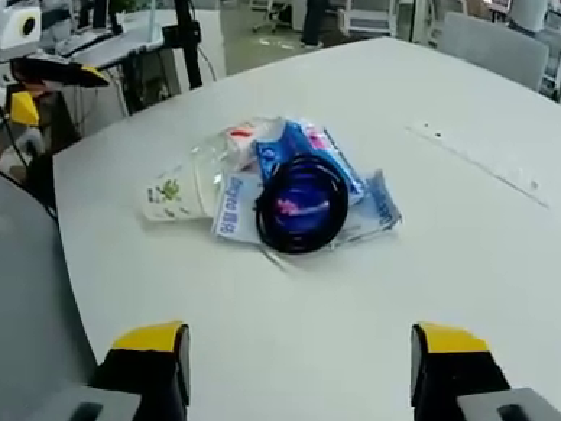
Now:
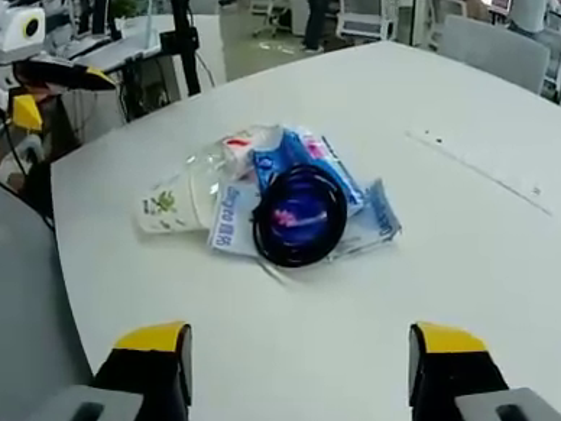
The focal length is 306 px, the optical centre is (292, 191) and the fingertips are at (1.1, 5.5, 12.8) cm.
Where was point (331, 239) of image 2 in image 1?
[333, 228]
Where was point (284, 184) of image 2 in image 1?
[286, 174]
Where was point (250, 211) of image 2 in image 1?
[253, 201]
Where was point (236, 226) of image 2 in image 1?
[239, 214]
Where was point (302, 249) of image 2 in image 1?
[305, 237]
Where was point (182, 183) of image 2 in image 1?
[187, 172]
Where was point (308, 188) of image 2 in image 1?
[310, 178]
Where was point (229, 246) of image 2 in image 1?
[233, 234]
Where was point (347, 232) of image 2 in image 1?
[348, 221]
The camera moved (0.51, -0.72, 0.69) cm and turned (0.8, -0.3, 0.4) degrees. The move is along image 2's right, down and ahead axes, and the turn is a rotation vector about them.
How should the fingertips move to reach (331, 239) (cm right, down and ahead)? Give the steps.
Match in image 1: (333, 228)
Lens distortion: small
Without the rotation = (333, 228) rotated by (-0.8, 0.3, -0.4) degrees = (335, 232)
Disparity in y = 232 - 239 = -7 px, too small to triangulate
Depth: about 29.8 cm
Right of the camera = (x - centre x) * depth / focal length = (331 - 292) * 29.8 / 306 = 3.8 cm
Down from the camera = (y - centre y) * depth / focal length = (239 - 191) * 29.8 / 306 = 4.7 cm
Offset = (right, down, depth) - fingertips = (3.8, 4.7, 29.8) - (1.1, 5.5, 12.8) = (2.7, -0.8, 17.0) cm
If I closed now, would that point be between the fingertips? no
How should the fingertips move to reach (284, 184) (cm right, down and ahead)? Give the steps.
Match in image 1: (286, 174)
Lens distortion: small
Without the rotation = (286, 174) rotated by (-0.8, 0.3, -0.4) degrees = (288, 178)
Disparity in y = 178 - 184 = -6 px, too small to triangulate
Depth: about 34.8 cm
Right of the camera = (x - centre x) * depth / focal length = (284 - 292) * 34.8 / 306 = -0.9 cm
Down from the camera = (y - centre y) * depth / focal length = (184 - 191) * 34.8 / 306 = -0.8 cm
Offset = (right, down, depth) - fingertips = (-0.9, -0.8, 34.8) - (1.1, 5.5, 12.8) = (-2.0, -6.3, 22.0) cm
If I closed now, would that point be between the fingertips? no
